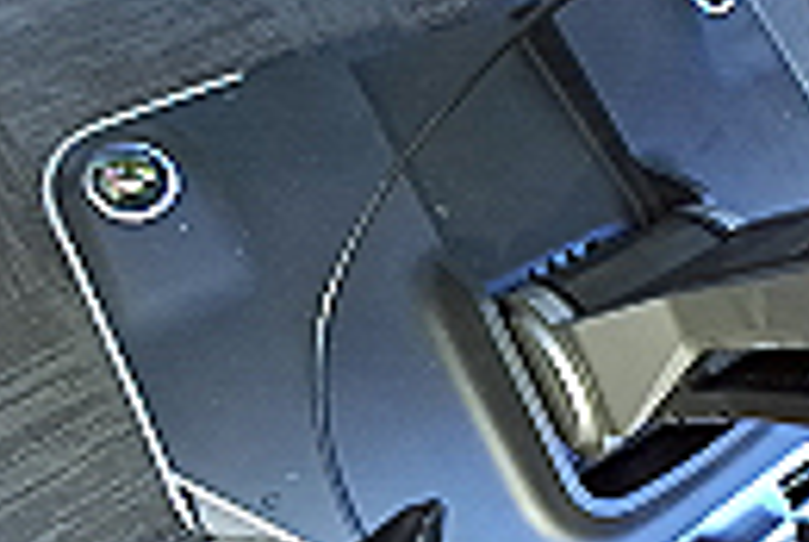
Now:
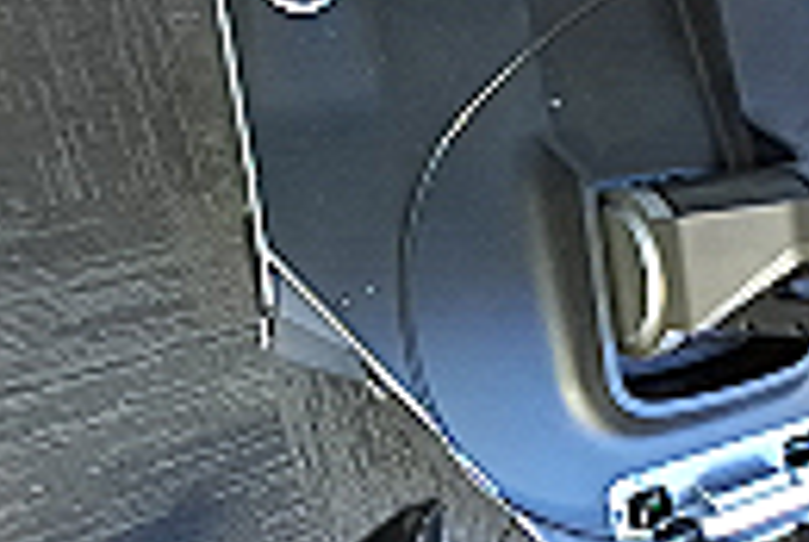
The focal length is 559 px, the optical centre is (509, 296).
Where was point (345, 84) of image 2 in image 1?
[212, 273]
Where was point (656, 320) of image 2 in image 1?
[590, 427]
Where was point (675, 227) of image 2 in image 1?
[573, 333]
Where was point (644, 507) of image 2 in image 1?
out of view
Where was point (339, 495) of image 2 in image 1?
out of view
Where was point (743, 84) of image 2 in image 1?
[626, 130]
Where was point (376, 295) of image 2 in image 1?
[301, 480]
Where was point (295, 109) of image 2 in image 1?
[166, 316]
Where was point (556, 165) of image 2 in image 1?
[452, 282]
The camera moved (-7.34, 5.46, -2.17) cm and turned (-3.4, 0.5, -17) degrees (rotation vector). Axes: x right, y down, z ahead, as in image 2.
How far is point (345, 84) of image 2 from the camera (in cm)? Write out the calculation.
Match in image 1: (212, 273)
Lens distortion: small
With the camera's turn undone = (212, 273) rotated by (3.4, -0.5, 17) degrees = (228, 152)
Shift in x = 228 - 345 = -117 px
Pixels from centre = 228 - 509 = -281 px
Depth = (focal length * move right - pixels from centre * move ahead) / shift = (559 * (-7.34) - (-281) * (-2.17)) / (-117) = (-4103.06 - 609.77) / (-117) = -4712.83 / (-117) = 40.3 cm
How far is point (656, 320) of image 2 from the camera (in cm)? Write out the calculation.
Match in image 1: (590, 427)
Lens distortion: small
With the camera's turn undone = (590, 427) rotated by (3.4, -0.5, 17) degrees = (548, 410)
Shift in x = 548 - 656 = -108 px
Pixels from centre = 548 - 509 = 39 px
Depth = (focal length * move right - pixels from centre * move ahead) / shift = (559 * (-7.34) - 39 * (-2.17)) / (-108) = (-4103.06 - (-84.63)) / (-108) = -4018.43 / (-108) = 37.2 cm
